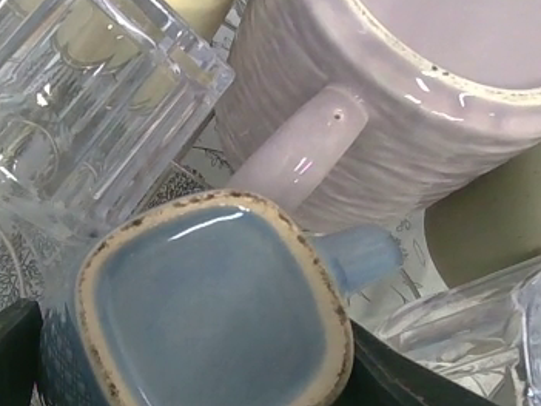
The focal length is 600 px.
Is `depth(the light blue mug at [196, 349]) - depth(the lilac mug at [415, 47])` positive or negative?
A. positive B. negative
B
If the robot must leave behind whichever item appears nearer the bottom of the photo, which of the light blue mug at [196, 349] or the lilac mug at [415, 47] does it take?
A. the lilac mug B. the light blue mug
A
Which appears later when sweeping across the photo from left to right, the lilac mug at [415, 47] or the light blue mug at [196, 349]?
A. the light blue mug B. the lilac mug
B
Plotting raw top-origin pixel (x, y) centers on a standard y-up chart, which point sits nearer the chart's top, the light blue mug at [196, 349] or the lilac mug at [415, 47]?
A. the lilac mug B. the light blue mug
B
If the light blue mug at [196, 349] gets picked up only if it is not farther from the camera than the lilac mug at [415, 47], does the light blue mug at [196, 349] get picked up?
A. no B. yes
B
